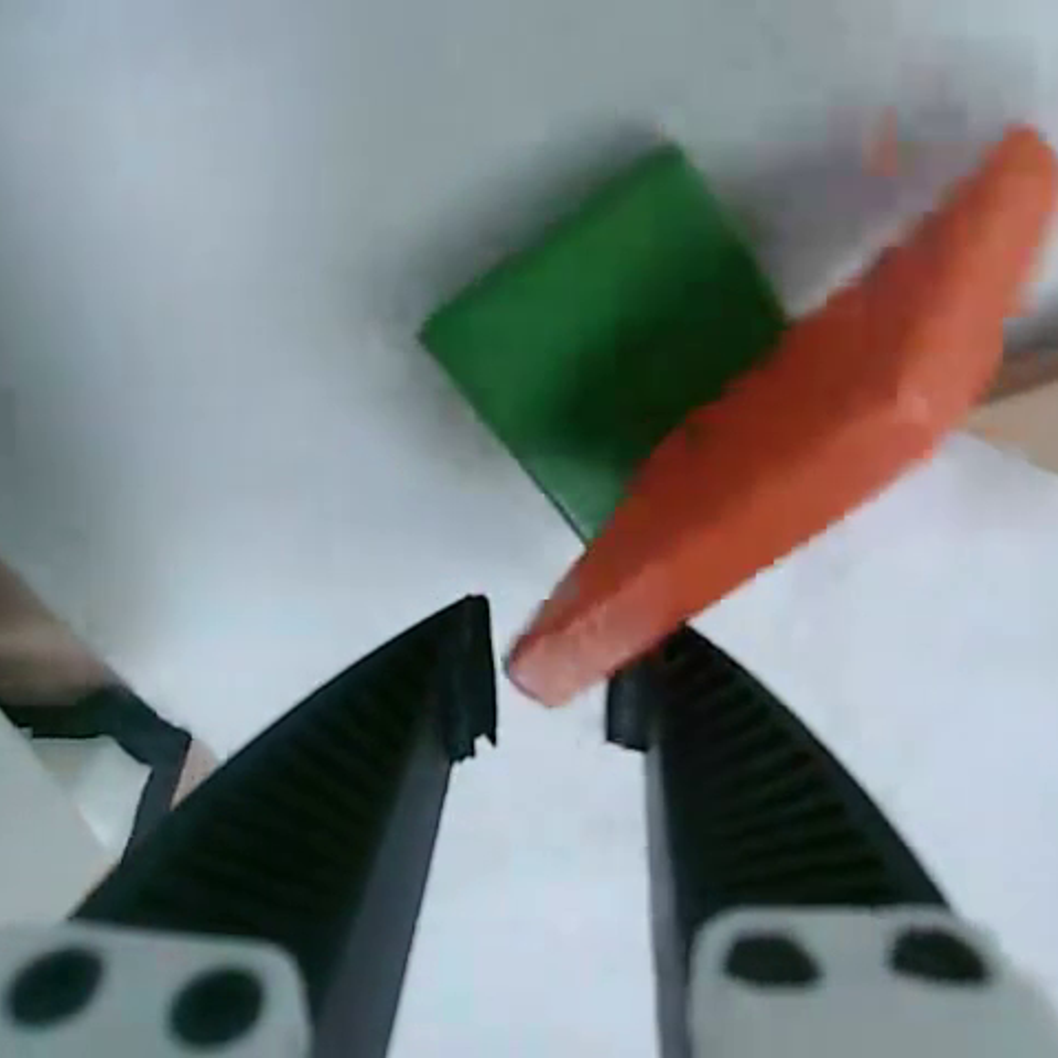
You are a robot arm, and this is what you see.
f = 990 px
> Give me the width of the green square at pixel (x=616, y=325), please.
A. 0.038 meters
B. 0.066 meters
A. 0.038 meters
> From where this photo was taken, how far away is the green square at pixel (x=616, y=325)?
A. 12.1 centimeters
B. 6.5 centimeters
A. 12.1 centimeters
